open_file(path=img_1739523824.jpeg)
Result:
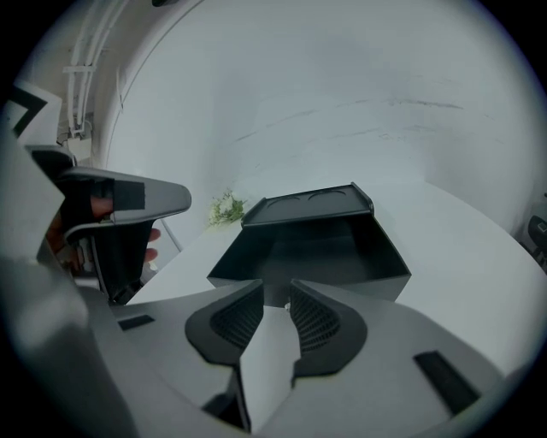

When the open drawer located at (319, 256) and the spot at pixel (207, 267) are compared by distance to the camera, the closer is the open drawer located at (319, 256).
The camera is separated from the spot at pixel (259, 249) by twenty-seven centimetres.
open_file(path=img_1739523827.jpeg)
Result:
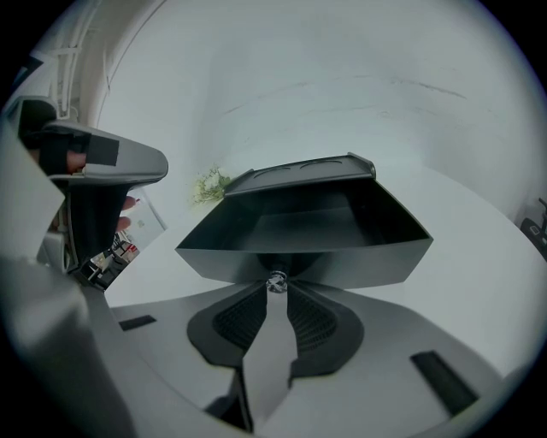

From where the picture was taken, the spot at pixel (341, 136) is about thirty-six centimetres away.
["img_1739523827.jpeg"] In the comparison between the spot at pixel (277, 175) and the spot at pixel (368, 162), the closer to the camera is the spot at pixel (368, 162).
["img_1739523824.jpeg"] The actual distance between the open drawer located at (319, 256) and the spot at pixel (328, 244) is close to four centimetres.
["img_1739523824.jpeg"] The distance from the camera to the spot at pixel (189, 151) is fifty-seven centimetres.
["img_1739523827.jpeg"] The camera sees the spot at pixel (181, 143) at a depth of fifty-two centimetres.
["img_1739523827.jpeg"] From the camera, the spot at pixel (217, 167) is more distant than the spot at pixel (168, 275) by twenty-nine centimetres.
